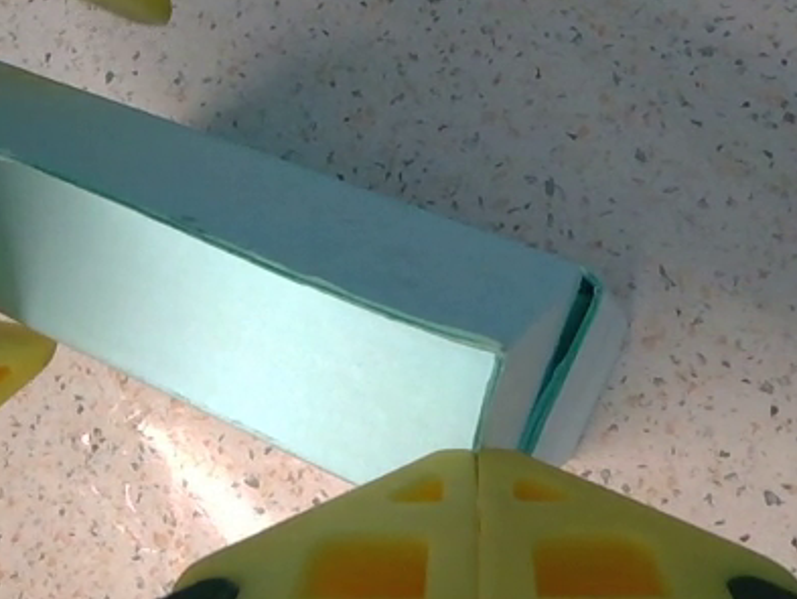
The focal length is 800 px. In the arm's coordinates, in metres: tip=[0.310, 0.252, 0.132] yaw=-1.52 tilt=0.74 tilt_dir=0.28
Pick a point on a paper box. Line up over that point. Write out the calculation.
Paper box: pixel (372, 331)
Going straight down, the gripper lands at: (567, 446)
Gap right in the image ≈ -0.017 m
Gap up in the image ≈ 0.020 m
Image right, in the arm's axes = (cos(yaw), sin(yaw)) = (cos(-1.52), sin(-1.52)) = (0.051, -0.999)
Image up, in the arm's axes = (-sin(yaw), cos(yaw)) = (0.999, 0.051)
Move = gap right × image right + gap up × image up = -0.017 × (0.051, -0.999) + 0.020 × (0.999, 0.051) = (0.019, 0.018) m
Target = tip + move = (0.310, 0.252) + (0.019, 0.018) = (0.329, 0.270) m
Distance to move = √(0.019² + 0.018²) = 0.026 m
Lined up before moving (within 0.02 m)? 0.026 ≥ 0.02, so no
